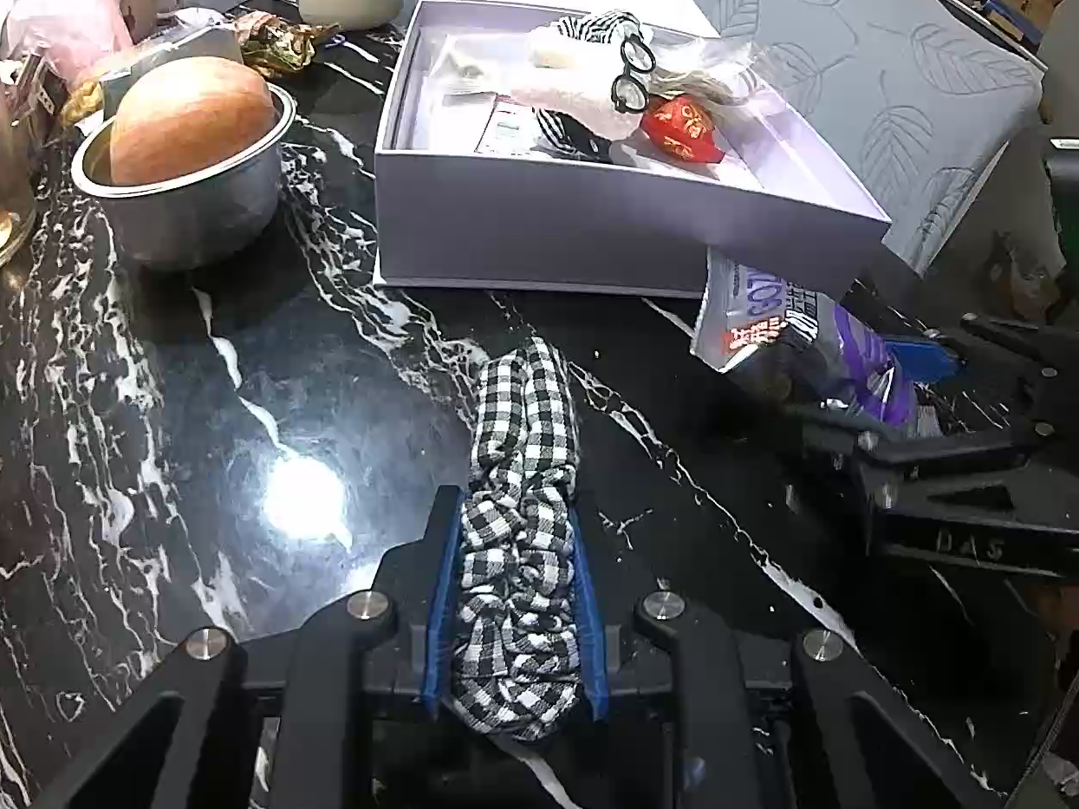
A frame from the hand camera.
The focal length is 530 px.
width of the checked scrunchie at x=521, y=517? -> A grasp on the checked scrunchie at x=521, y=517 requires a jaw opening of about 2.3cm.
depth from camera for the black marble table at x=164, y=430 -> The photo places the black marble table at x=164, y=430 at a depth of 15.1cm.
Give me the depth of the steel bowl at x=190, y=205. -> Along the camera's viewing axis, the steel bowl at x=190, y=205 is 15.8cm out.
